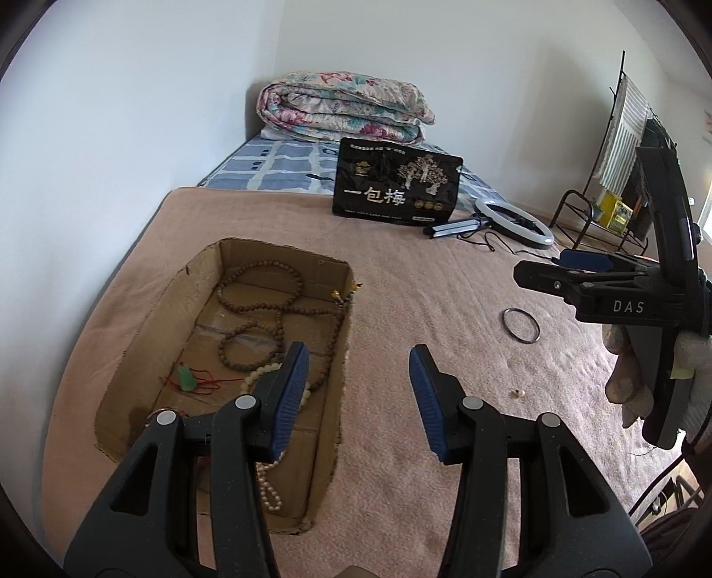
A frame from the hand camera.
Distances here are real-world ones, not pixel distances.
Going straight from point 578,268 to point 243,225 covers 475 mm.
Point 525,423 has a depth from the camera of 67 mm.
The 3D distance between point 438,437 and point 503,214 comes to 858 mm.
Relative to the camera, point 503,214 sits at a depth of 760 mm.
